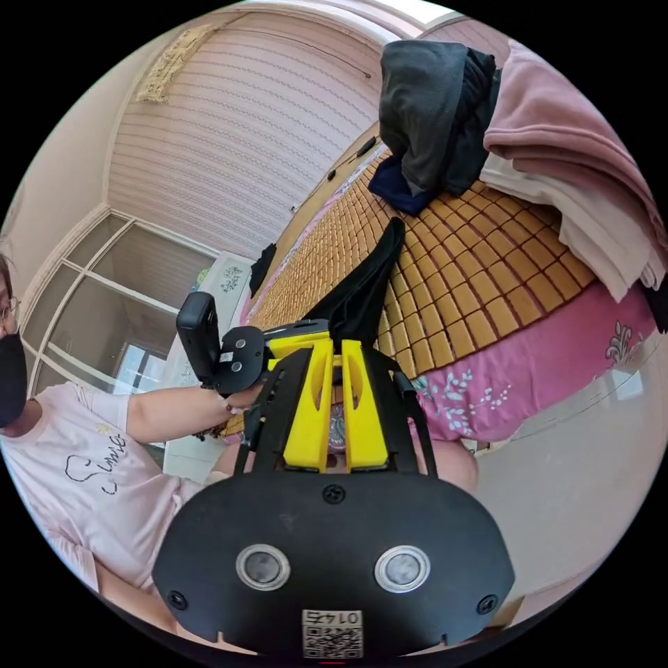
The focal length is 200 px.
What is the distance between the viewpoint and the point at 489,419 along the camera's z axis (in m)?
0.18

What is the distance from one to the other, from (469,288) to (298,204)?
91.34 inches

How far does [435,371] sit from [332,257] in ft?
1.69

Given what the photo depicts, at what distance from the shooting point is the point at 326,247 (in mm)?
699

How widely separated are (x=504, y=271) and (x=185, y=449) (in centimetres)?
229.6

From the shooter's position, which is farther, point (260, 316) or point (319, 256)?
point (260, 316)

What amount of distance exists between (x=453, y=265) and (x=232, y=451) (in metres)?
1.02

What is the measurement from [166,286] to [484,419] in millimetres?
3019

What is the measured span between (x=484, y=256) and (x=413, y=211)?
194mm

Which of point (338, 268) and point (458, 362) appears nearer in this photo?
point (458, 362)

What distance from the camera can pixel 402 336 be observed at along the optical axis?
286mm

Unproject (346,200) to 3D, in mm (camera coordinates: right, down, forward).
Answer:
(44, -620, 731)

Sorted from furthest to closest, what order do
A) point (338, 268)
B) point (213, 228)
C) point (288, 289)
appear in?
point (213, 228)
point (288, 289)
point (338, 268)

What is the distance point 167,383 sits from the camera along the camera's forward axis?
4.472ft

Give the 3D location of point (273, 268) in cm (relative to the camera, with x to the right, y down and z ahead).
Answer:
(-54.8, -63.1, 158.6)

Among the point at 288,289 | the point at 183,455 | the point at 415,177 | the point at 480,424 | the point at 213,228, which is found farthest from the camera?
the point at 213,228

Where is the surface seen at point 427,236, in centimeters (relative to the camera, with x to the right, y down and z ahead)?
(16.2, -18.8, 30.0)

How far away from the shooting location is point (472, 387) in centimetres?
18.8

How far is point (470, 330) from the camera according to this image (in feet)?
0.66

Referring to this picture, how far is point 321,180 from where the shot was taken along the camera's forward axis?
61.43 inches

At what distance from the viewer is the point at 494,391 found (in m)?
0.17

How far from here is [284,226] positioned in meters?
2.10

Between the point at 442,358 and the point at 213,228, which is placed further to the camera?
the point at 213,228
